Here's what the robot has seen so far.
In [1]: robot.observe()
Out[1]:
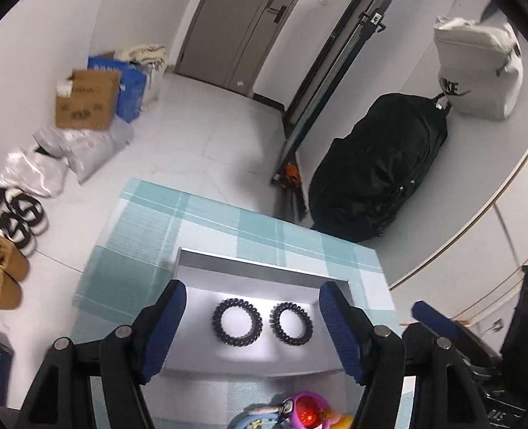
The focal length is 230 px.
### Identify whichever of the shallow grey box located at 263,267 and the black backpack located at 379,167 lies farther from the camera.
The black backpack.

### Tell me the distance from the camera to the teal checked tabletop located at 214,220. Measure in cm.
Approximately 30 centimetres.

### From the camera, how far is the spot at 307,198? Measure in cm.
Approximately 108 centimetres.

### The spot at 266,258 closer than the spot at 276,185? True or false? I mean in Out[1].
True.

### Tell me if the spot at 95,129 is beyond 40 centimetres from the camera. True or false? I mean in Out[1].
True.

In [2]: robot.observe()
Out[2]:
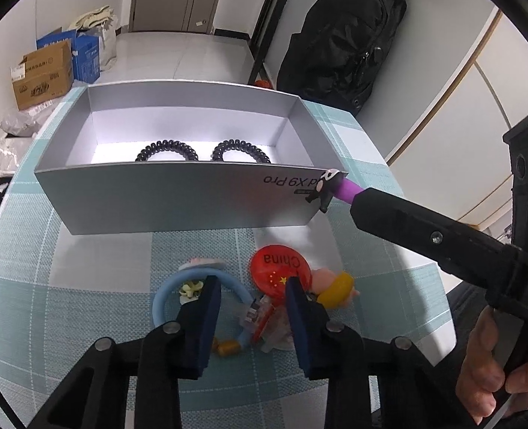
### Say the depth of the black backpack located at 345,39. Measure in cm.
Approximately 34 centimetres.

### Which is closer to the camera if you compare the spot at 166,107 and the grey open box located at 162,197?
The grey open box located at 162,197.

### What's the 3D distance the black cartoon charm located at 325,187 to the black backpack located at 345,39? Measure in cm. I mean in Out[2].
Approximately 44 centimetres.

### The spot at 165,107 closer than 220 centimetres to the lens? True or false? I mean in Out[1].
True.

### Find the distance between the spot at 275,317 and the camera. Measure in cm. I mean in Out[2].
Approximately 12 centimetres.

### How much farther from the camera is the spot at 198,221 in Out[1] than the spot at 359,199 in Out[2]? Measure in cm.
19 centimetres.

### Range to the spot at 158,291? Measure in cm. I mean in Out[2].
Approximately 11 centimetres.

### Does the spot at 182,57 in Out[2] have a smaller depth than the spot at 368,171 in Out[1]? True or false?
False.

